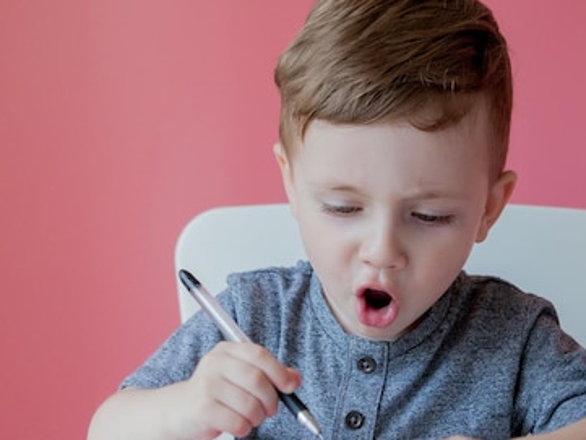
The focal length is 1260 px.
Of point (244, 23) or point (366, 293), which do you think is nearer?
point (366, 293)

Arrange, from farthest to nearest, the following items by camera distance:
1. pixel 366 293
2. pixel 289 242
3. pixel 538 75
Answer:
pixel 538 75 → pixel 289 242 → pixel 366 293

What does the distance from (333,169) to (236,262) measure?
36cm

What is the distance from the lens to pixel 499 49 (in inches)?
41.6

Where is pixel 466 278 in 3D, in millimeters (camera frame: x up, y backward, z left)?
(-54, -1182, -161)

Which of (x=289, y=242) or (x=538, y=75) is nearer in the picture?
(x=289, y=242)

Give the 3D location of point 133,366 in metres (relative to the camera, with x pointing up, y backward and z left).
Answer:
(-0.20, -1.68, 0.21)

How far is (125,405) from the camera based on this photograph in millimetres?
978

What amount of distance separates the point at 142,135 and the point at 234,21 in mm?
195

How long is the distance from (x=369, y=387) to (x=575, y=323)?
0.31 m

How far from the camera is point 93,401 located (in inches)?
66.3

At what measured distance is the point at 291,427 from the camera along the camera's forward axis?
1082mm

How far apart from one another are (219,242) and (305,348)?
0.67ft

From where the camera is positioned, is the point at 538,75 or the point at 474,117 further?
the point at 538,75

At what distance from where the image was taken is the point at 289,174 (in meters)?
1.05

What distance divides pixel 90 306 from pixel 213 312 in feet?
2.60

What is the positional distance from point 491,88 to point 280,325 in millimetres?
286

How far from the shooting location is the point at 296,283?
1.16m

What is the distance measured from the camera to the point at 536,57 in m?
1.65

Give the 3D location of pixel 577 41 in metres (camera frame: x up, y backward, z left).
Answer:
(0.23, -1.65, -0.37)

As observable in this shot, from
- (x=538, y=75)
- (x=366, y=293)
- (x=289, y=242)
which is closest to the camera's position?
(x=366, y=293)

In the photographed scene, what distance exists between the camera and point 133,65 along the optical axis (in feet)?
5.52

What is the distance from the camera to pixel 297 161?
1003 mm
